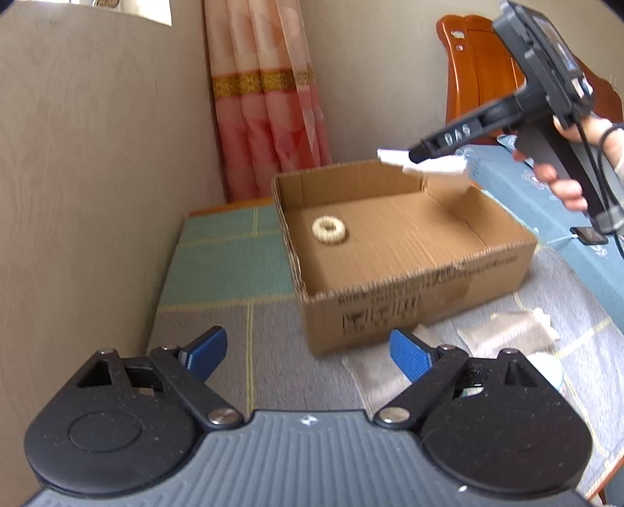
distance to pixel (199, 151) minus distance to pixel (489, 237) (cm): 27
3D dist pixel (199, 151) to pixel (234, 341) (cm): 49
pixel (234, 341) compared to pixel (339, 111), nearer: pixel (234, 341)
